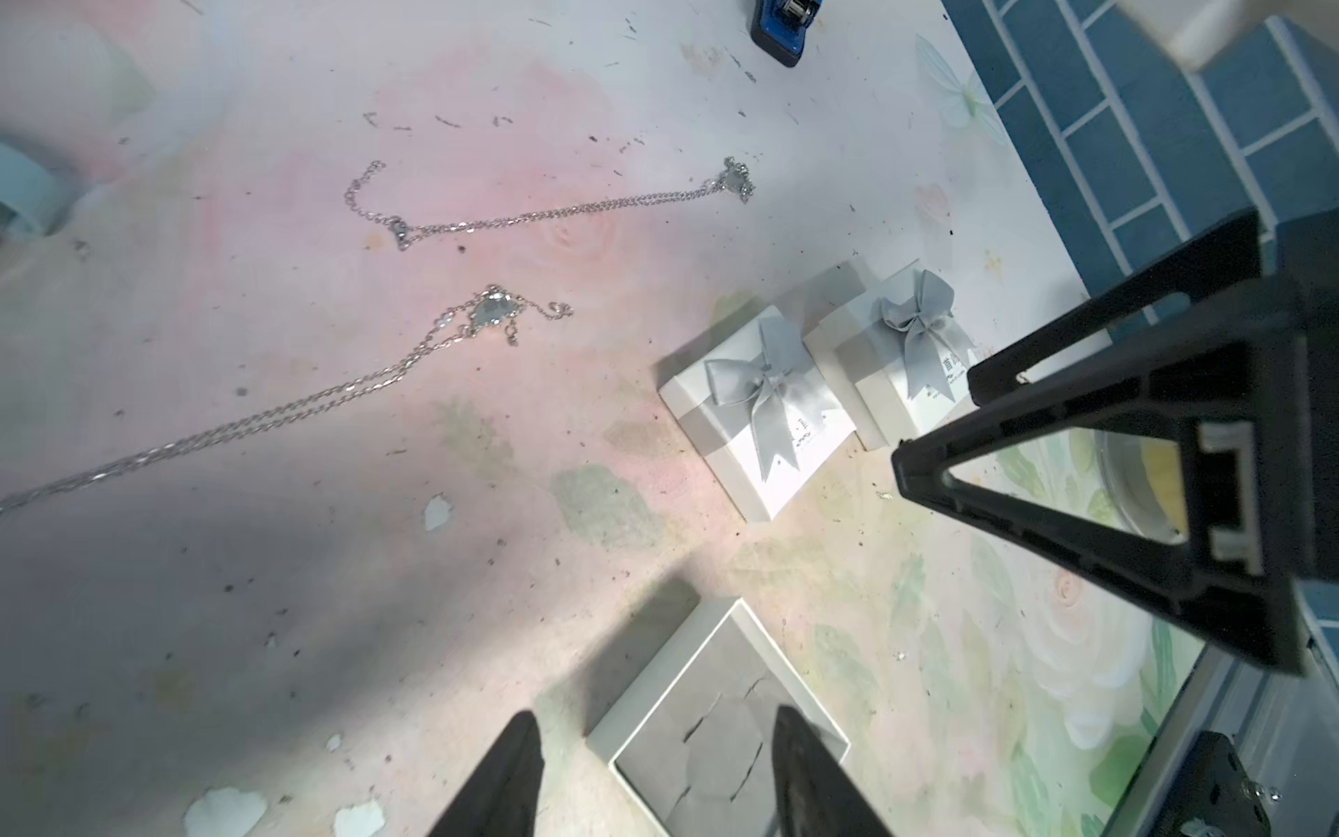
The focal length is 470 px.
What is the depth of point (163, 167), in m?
0.165
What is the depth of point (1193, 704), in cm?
33.1
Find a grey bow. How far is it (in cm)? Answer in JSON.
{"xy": [923, 318], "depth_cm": 24.5}
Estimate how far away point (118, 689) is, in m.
0.131
